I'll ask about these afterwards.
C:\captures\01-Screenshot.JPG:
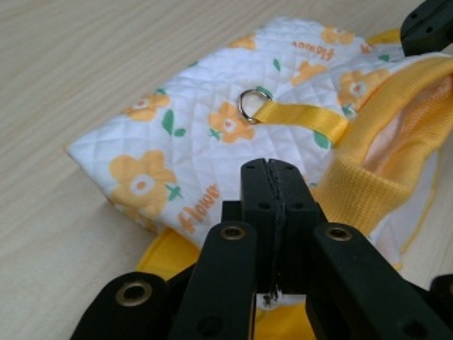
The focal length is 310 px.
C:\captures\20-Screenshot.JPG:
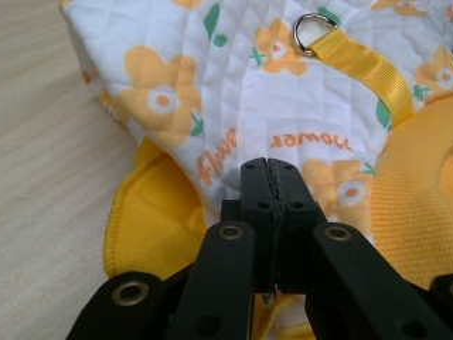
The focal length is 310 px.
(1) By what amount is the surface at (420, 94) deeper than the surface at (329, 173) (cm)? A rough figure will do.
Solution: 3
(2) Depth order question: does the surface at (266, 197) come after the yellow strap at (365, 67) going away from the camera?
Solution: nope
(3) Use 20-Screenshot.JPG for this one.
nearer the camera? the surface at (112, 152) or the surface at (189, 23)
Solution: surface at (189, 23)
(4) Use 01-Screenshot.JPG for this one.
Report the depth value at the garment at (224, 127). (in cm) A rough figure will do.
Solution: 17
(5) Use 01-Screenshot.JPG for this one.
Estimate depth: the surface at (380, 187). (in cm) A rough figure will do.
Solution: 9
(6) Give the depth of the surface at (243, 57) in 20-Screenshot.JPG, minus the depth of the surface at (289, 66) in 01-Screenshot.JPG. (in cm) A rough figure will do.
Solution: -7
